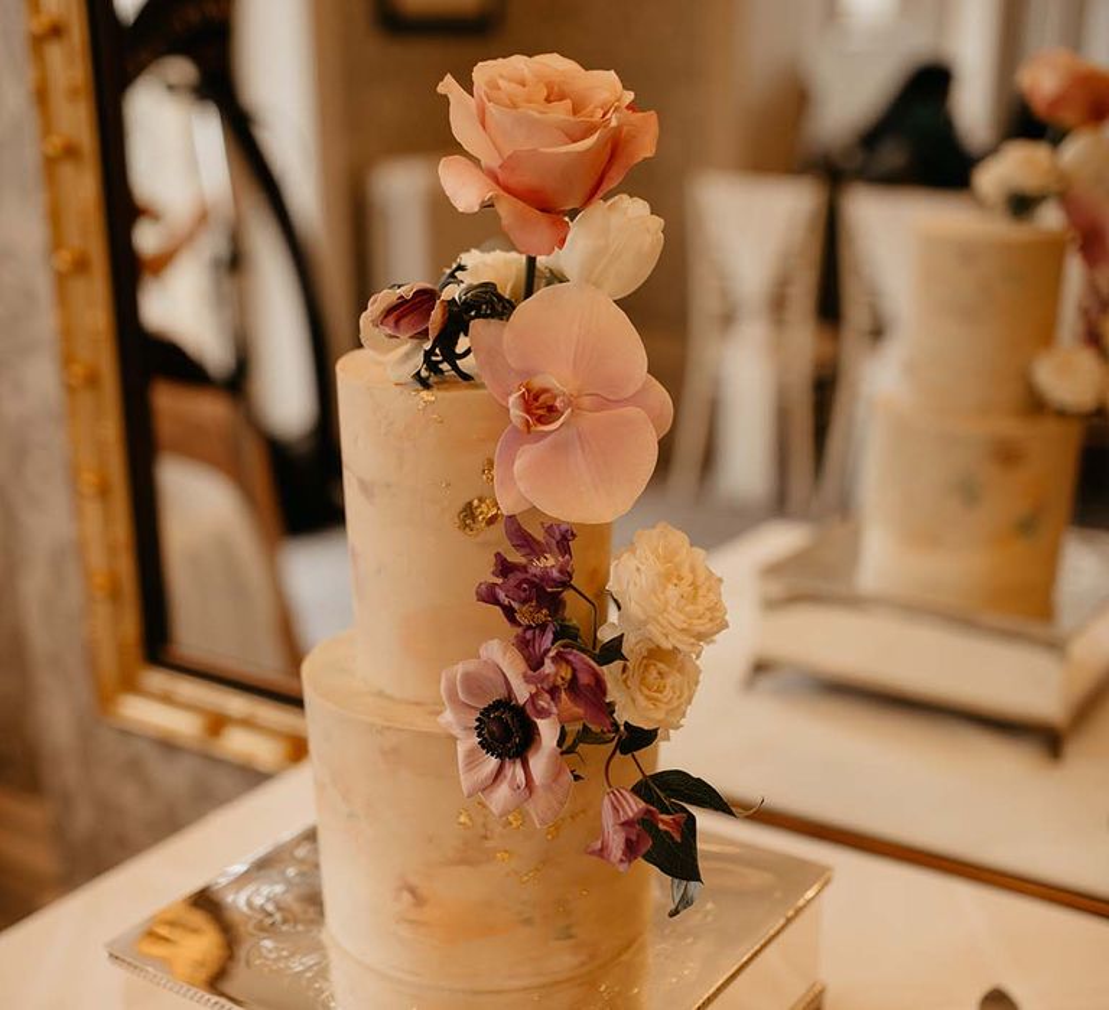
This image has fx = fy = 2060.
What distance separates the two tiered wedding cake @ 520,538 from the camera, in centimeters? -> 91 cm
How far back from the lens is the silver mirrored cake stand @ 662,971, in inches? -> 41 in
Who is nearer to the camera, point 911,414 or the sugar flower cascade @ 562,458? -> the sugar flower cascade @ 562,458
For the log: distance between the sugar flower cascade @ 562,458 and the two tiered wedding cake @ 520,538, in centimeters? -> 4 cm
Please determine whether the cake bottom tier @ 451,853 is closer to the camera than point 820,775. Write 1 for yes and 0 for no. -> 1
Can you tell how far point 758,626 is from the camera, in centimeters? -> 147 cm
